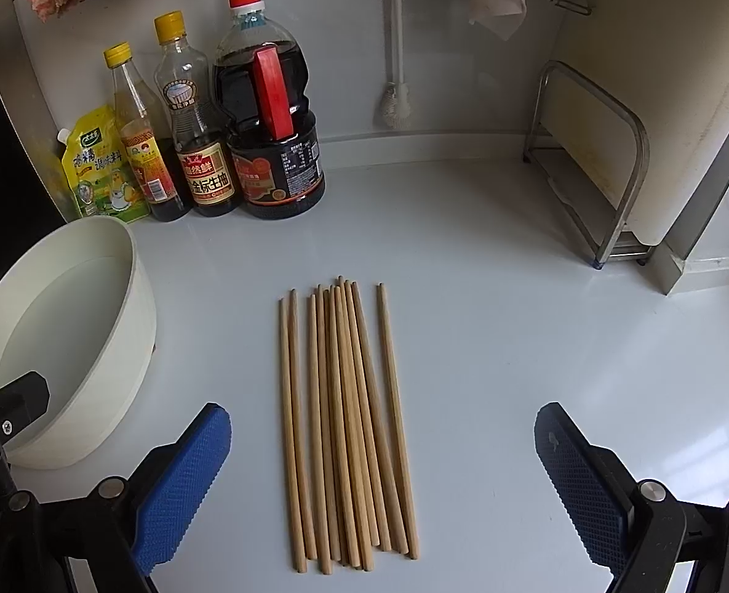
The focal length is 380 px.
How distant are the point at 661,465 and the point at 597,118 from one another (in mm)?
333

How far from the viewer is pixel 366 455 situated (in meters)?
0.25

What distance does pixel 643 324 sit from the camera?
302 mm

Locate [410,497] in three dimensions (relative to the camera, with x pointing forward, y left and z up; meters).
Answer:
(0.231, -0.030, -0.137)

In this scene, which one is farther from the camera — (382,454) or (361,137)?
(361,137)

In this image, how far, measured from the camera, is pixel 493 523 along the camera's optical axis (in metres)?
0.22

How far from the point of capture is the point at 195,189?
412 millimetres

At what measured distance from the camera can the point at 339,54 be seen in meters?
0.38

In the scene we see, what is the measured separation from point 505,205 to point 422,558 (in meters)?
0.38

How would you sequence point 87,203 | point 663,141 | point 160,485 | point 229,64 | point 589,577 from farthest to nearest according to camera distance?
point 87,203 → point 229,64 → point 663,141 → point 589,577 → point 160,485

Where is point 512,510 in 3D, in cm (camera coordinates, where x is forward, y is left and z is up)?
(21.9, -10.2, -14.9)

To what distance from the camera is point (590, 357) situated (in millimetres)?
288

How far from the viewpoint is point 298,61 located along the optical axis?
0.32 m

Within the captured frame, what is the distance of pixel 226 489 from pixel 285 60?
373mm

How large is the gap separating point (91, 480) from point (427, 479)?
0.953 ft

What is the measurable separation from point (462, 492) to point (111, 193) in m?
0.55

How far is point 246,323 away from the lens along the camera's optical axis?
337 mm

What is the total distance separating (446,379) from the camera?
289mm

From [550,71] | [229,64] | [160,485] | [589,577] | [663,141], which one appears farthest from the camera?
[550,71]

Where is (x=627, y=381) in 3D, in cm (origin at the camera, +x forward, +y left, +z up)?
(26.9, -23.1, -7.3)

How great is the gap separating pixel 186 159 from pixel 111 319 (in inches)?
7.54

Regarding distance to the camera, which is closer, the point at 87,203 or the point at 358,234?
the point at 358,234

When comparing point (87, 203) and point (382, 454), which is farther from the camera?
point (87, 203)
